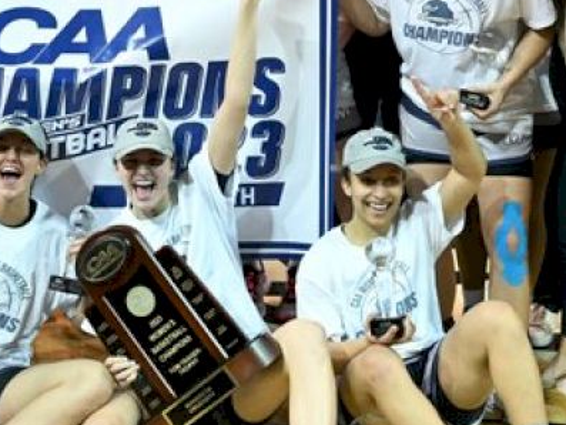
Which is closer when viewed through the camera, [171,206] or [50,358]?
[171,206]

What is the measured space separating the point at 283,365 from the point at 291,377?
0.06 meters

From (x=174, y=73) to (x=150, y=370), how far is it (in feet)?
3.52

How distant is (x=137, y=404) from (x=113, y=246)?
0.44 m

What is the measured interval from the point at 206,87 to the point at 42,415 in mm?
1180

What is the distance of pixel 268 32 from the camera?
3.70 meters

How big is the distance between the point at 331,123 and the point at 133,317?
1120 millimetres

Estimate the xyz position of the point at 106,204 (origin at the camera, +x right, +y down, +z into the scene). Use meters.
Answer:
(-0.56, -0.02, 3.73)

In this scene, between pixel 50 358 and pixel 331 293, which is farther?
pixel 50 358

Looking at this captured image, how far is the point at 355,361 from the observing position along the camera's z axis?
307 centimetres

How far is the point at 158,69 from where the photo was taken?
3.65 m

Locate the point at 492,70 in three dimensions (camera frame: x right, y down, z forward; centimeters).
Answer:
(62, -42, 359)

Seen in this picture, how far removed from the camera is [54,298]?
3230 mm

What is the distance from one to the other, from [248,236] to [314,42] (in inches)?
25.6

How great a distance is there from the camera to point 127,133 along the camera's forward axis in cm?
319

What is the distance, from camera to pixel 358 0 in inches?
144

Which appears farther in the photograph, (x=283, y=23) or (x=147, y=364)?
(x=283, y=23)

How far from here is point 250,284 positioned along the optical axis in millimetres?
4102

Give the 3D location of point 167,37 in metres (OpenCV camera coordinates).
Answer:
(-0.36, -0.54, 3.64)

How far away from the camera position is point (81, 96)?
3642 millimetres

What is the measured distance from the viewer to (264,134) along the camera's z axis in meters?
3.76
